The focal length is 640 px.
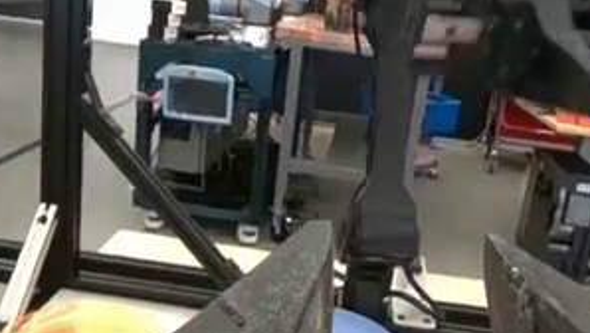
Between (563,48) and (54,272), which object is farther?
(54,272)

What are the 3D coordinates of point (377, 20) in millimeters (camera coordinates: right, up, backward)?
(90, 158, -684)

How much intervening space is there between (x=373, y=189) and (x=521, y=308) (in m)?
0.610

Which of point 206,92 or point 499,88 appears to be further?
point 206,92

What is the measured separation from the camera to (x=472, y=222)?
10.934 ft

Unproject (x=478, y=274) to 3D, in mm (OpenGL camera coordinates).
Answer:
(807, -471, -2791)

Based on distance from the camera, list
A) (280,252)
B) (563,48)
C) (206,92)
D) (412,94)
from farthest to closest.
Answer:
1. (206,92)
2. (412,94)
3. (563,48)
4. (280,252)

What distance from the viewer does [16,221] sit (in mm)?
2902

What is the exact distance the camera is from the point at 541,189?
9.746 feet

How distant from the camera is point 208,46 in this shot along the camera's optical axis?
2.697m

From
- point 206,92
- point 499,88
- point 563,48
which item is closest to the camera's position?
point 563,48

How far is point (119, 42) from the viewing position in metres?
5.105

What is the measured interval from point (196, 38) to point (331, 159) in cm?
88.0

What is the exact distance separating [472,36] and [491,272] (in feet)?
0.854

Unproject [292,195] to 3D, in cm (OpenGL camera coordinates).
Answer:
(-0.7, -13.8, -318.5)

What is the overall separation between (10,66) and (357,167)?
355.6 centimetres

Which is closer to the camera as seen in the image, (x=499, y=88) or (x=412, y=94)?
(x=499, y=88)

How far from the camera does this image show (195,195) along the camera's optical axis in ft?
9.816

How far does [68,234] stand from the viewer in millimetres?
747

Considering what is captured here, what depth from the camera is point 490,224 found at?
3325 millimetres

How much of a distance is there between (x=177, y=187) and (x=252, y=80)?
63.5cm

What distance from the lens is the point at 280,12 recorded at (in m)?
2.862

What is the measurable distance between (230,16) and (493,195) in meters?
1.975
